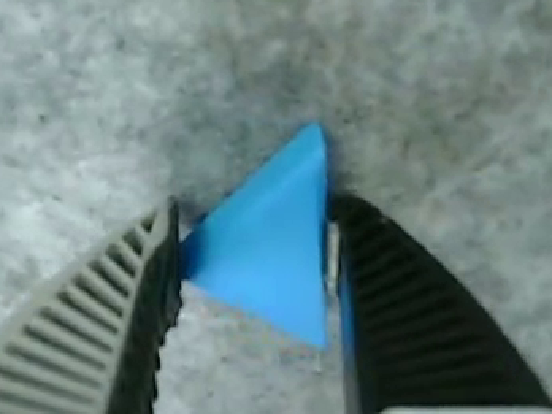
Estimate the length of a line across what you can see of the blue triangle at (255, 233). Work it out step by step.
Actual size ≈ 2.2 cm
Edges: (191, 233), (326, 235)
Apparent size = √((326 − 191)² + (235 − 233)²) = 135 px
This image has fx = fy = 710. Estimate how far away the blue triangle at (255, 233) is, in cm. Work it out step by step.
Depth = focal length × actual size ÷ apparent size = 710 × 2.2 ÷ 135 = 11.6 cm
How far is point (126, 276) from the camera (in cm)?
10.2
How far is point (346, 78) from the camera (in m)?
0.09
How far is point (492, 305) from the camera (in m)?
0.12
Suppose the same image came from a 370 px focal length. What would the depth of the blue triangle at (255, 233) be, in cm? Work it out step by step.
Depth = focal length × actual size ÷ apparent size = 370 × 2.2 ÷ 135 = 6.0 cm
